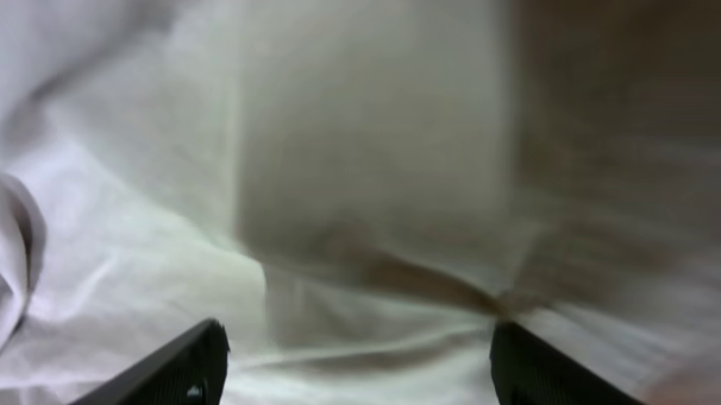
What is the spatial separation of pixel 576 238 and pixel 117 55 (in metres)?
0.112

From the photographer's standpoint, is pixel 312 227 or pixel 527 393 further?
pixel 312 227

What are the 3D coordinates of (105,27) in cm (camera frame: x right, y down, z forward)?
(-5.9, -4.0, 8.7)

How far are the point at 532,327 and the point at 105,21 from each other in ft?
0.417

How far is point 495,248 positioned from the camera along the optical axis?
0.293ft

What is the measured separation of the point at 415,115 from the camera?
0.258 ft

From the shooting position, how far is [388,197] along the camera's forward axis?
0.296 ft

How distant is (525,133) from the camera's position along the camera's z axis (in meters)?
0.074

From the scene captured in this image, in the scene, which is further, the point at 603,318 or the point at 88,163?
the point at 88,163

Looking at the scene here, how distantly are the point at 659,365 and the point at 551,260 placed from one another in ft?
0.146

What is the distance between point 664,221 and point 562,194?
0.064ft

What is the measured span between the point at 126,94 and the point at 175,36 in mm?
24

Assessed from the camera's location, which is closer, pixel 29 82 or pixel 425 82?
pixel 425 82

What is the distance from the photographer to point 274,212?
104 millimetres

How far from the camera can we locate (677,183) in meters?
0.071

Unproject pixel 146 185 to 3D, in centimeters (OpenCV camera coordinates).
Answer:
(-6.3, -0.5, 11.3)

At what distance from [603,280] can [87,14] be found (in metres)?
0.131

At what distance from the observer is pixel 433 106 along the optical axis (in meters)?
0.076

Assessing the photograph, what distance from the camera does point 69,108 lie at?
105mm

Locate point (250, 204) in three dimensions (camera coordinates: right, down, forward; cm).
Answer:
(-3.0, 0.1, 10.5)

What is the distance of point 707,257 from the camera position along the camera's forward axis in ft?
0.250
